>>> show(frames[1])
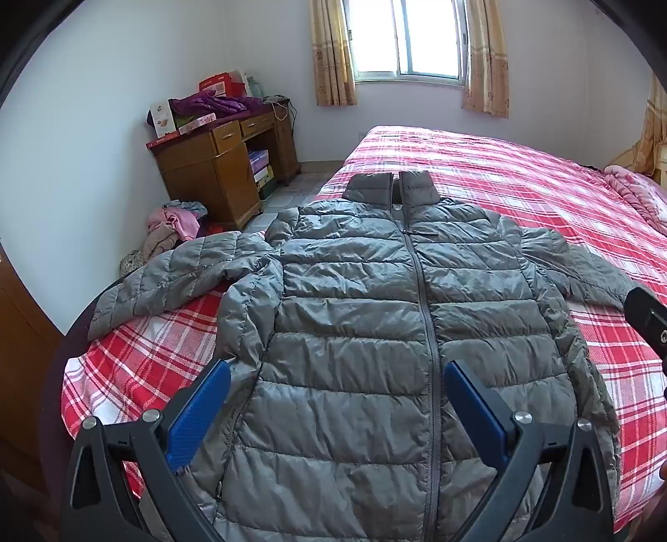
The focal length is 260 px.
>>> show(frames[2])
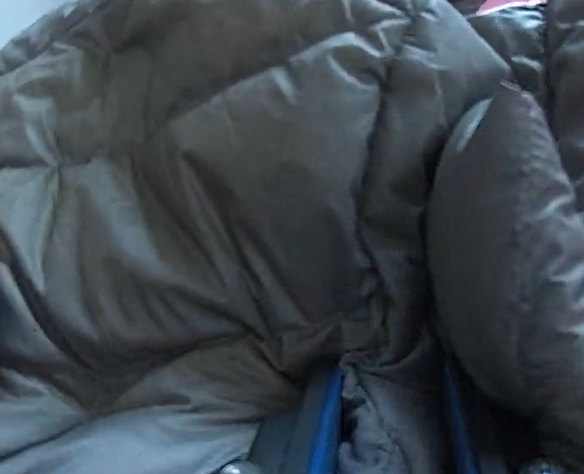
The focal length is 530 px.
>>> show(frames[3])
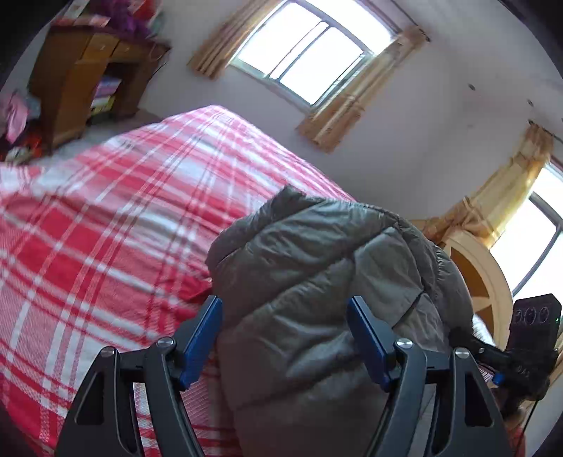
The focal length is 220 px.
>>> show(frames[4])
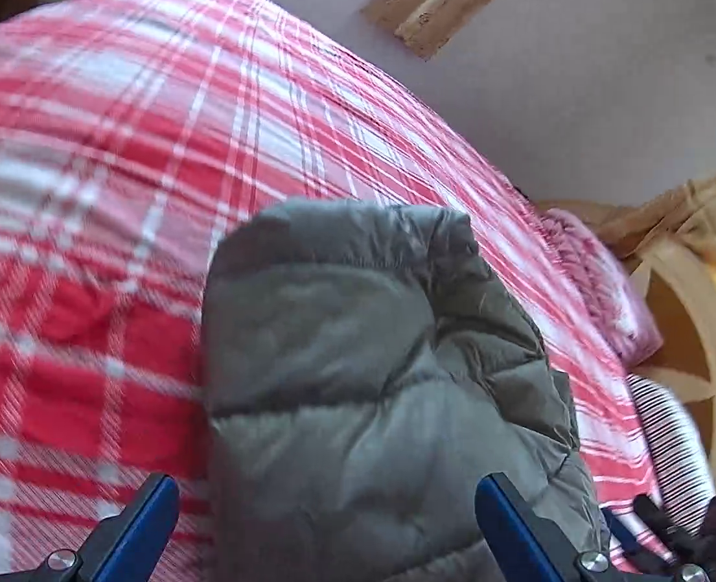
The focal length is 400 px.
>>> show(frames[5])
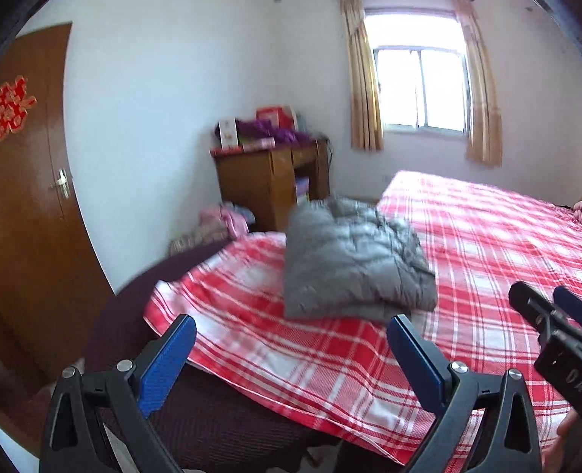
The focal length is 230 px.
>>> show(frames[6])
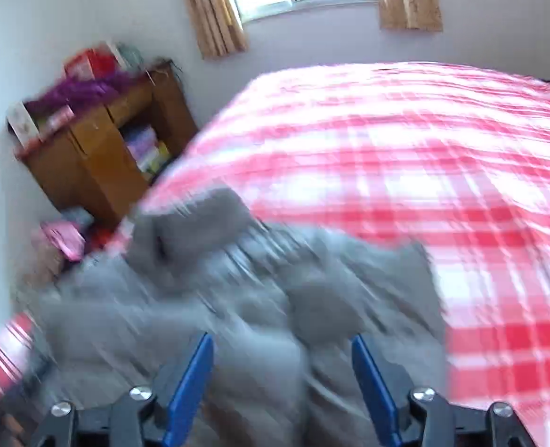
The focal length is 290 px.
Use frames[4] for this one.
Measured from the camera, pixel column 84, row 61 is 25.0cm away.
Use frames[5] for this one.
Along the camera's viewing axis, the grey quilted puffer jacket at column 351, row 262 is 33.5cm out.
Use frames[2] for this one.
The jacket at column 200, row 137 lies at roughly 13.7cm from the camera.
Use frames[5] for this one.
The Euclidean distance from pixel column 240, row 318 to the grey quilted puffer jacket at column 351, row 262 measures 20.0cm.
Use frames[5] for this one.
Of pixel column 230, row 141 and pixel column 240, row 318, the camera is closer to pixel column 240, row 318.
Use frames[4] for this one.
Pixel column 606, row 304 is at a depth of 116.2cm.
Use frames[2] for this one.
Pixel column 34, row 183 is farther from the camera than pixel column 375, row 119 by 3.2cm.
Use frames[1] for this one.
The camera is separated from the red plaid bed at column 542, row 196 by 54.0cm.
